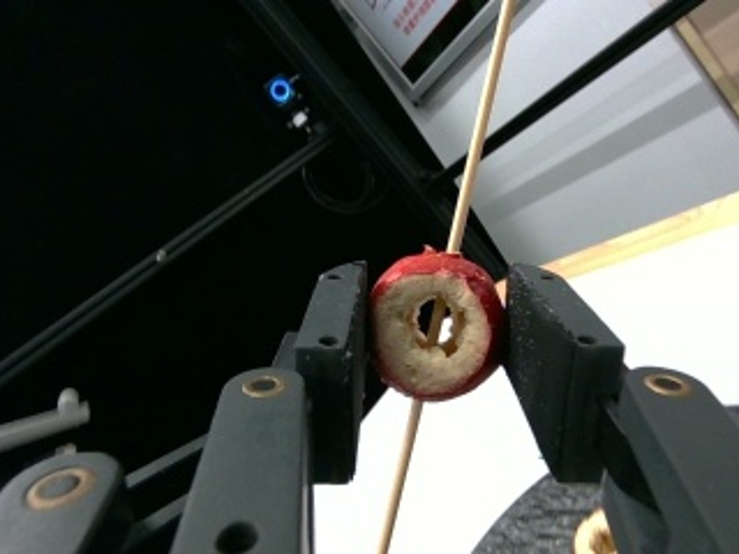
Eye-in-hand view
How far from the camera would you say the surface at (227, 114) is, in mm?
around 1405mm
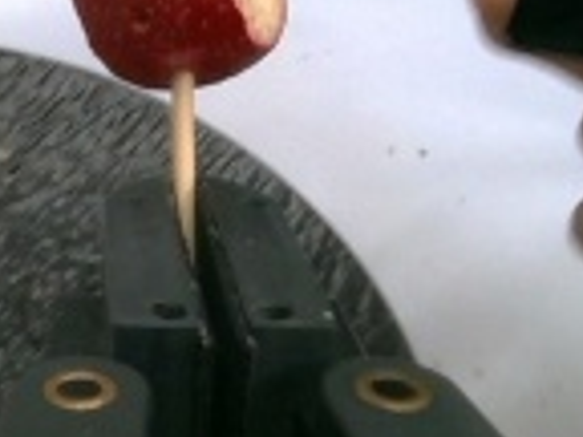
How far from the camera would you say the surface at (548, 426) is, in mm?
around 269mm
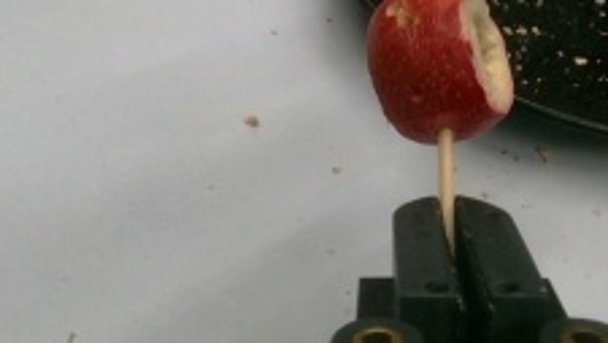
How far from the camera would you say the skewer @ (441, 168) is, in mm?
around 103mm
